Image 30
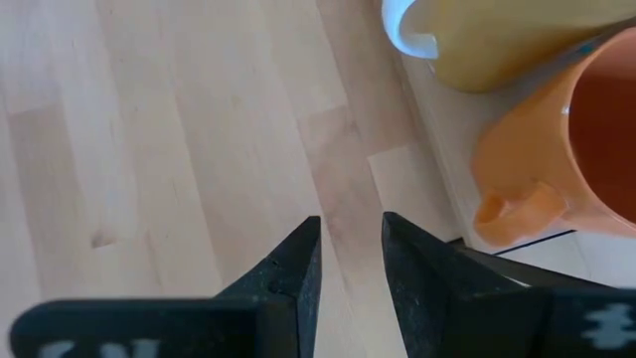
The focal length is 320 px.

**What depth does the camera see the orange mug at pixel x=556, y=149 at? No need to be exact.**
5 inches

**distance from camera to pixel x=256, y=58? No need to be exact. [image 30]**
11 inches

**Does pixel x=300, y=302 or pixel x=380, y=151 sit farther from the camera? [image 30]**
pixel x=380, y=151

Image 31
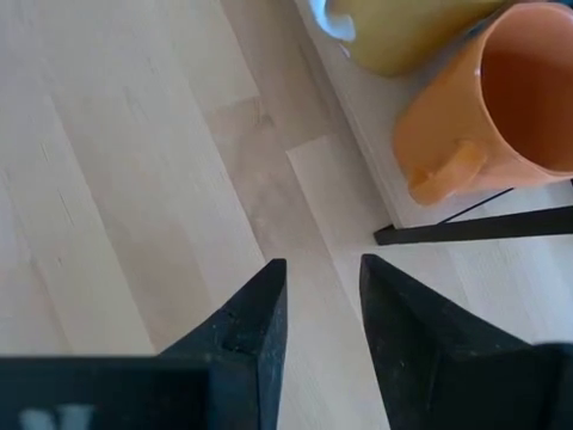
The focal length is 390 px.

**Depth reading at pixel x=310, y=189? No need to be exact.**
12 inches

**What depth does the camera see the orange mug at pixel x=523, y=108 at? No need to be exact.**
9 inches

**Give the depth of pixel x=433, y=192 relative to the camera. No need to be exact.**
8 inches

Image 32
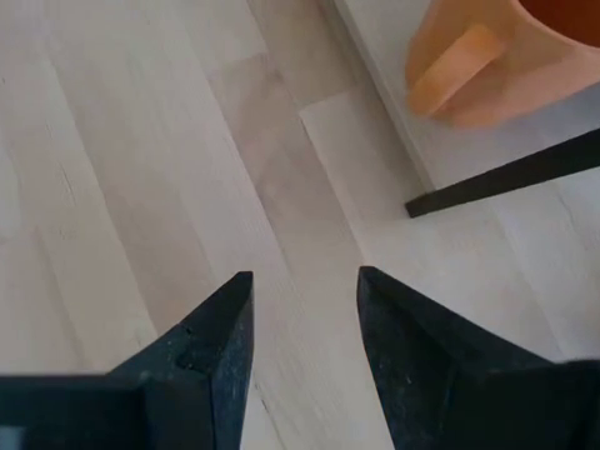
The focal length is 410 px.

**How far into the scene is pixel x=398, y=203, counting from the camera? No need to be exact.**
11 inches

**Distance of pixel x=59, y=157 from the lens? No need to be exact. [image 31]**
10 inches

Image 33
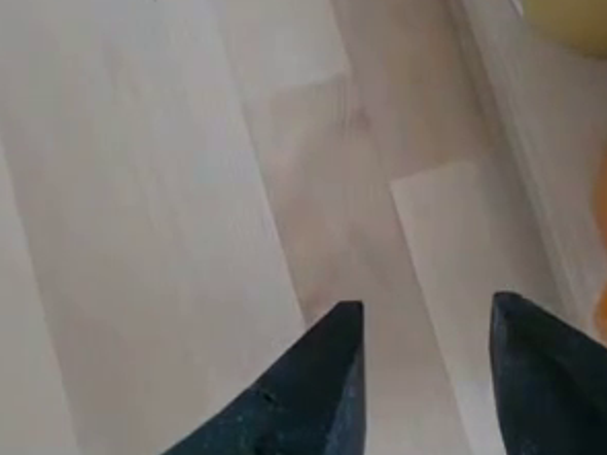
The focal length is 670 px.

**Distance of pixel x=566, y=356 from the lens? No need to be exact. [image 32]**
11 inches

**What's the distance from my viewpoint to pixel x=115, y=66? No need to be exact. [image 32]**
10 inches

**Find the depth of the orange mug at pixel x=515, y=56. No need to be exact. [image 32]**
6 inches

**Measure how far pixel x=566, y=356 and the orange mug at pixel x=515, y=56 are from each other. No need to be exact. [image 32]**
8 inches

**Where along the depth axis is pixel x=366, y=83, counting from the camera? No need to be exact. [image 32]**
11 inches

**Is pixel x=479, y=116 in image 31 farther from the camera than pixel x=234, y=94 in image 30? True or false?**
false

